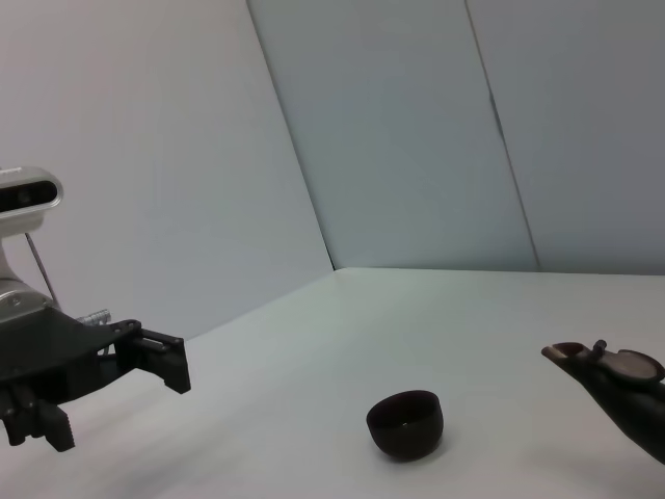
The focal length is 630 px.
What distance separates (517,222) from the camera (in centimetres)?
72.9

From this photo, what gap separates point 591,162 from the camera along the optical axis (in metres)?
0.63

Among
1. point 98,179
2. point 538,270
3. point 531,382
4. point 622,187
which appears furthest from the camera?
point 98,179

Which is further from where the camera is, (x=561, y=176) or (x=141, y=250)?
(x=141, y=250)

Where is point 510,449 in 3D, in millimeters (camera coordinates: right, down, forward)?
(106, 123, 392)

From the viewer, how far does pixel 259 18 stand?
95.3 cm

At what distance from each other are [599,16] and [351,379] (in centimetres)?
39.4

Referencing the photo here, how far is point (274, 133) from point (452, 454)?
2.233ft

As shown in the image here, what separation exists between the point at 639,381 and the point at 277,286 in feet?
2.45

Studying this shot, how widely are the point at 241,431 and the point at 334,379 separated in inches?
3.85

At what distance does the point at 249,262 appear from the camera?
3.137 feet

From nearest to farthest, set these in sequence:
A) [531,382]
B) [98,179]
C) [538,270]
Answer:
[531,382]
[538,270]
[98,179]

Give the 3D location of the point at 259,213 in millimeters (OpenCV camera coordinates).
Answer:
(-124, -58, 966)

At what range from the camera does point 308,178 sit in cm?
101.2

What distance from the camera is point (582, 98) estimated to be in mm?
610

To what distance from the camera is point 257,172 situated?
966mm

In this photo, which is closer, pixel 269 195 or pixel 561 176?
pixel 561 176

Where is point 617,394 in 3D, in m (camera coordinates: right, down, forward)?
(0.119, 0.062, 0.273)

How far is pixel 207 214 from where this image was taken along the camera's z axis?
919 mm

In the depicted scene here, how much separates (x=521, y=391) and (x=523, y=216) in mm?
308

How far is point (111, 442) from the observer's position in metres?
0.61

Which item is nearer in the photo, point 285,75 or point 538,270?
point 538,270

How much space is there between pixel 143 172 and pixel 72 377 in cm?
52.3
